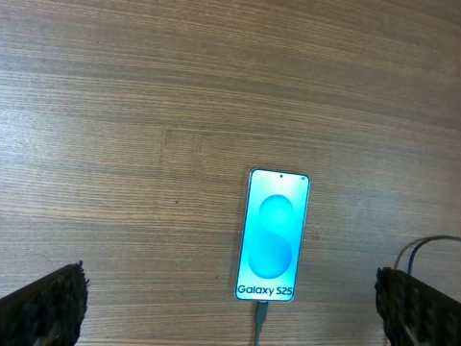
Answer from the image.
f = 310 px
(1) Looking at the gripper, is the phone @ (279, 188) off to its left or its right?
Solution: right
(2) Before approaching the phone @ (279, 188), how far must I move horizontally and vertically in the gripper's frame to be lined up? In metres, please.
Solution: right: 0.045 metres / down: 0.094 metres
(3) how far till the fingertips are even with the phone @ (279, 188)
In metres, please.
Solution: 0.231 metres
